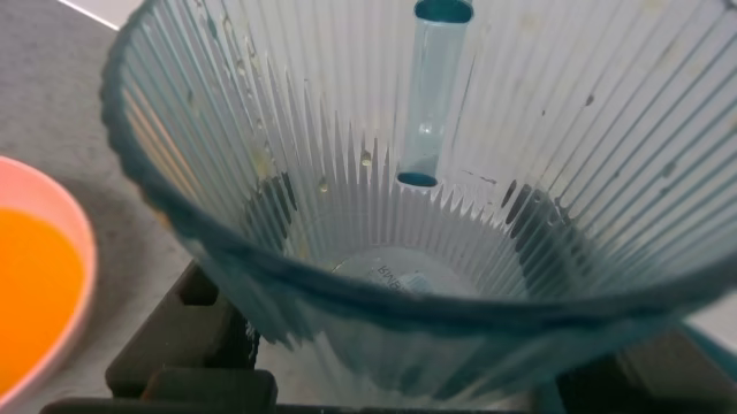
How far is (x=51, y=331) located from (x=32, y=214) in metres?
0.070

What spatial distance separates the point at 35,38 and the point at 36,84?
0.180 feet

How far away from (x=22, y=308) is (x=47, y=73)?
210 millimetres

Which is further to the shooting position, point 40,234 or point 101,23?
point 101,23

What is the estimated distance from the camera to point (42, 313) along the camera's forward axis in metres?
0.210

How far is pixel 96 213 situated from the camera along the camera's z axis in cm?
26.9

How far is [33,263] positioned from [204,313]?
213 millimetres

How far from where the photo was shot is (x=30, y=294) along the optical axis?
213 mm

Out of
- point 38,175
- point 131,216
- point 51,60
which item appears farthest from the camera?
point 51,60

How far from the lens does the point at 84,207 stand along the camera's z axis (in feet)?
0.879

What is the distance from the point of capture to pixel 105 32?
350 millimetres

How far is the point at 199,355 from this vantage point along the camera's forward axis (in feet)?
0.229

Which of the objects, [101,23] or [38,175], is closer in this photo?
[38,175]

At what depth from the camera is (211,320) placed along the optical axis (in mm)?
77

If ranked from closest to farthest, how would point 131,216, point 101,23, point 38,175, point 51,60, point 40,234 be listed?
1. point 38,175
2. point 40,234
3. point 131,216
4. point 51,60
5. point 101,23

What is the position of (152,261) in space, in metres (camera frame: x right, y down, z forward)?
(-0.153, 0.036, 0.267)

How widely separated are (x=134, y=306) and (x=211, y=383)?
22.9cm

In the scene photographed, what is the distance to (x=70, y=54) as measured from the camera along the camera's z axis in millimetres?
325

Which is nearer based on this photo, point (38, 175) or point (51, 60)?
point (38, 175)

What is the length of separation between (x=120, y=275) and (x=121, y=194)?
65mm

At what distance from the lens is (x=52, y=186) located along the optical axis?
199 mm

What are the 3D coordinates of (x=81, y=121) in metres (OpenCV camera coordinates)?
(-0.230, -0.073, 0.299)

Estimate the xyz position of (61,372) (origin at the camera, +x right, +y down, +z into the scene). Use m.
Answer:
(-0.180, 0.095, 0.218)
